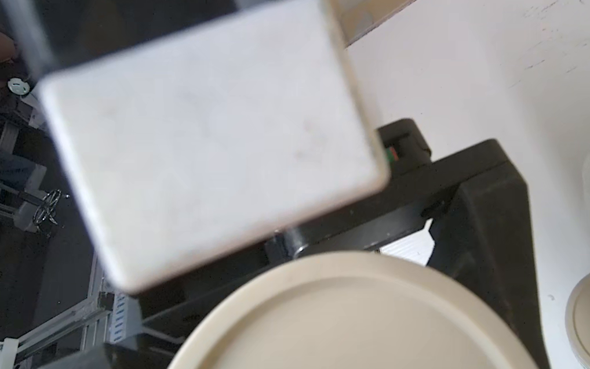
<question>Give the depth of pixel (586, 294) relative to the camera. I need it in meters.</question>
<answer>~0.258m</answer>
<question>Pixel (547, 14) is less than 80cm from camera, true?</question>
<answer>Yep</answer>
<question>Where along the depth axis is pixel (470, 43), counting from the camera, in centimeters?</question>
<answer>~49.5cm</answer>
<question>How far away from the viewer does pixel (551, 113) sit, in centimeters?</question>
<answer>~39.3cm</answer>
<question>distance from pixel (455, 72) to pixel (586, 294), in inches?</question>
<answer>~12.4in</answer>
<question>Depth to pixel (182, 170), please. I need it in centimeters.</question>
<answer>~5.1cm</answer>
